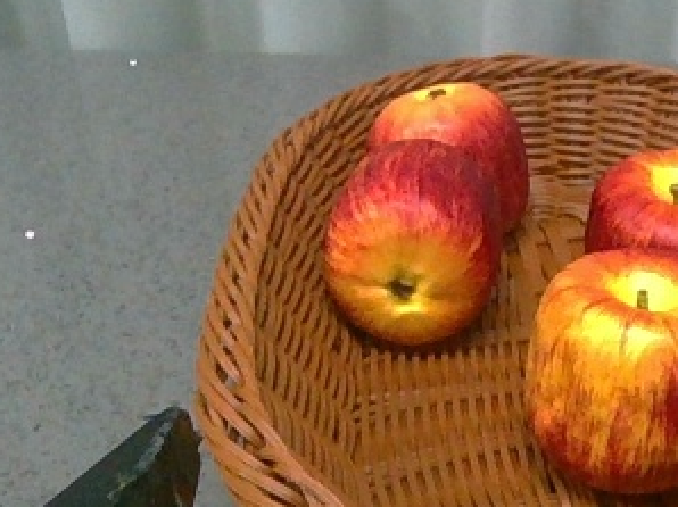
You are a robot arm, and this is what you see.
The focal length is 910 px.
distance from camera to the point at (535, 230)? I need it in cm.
Roughly 40.7 cm
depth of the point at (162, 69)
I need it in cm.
Roughly 65.8 cm
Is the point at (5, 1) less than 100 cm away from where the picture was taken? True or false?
True
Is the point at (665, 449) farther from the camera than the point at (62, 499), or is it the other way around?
The point at (665, 449)
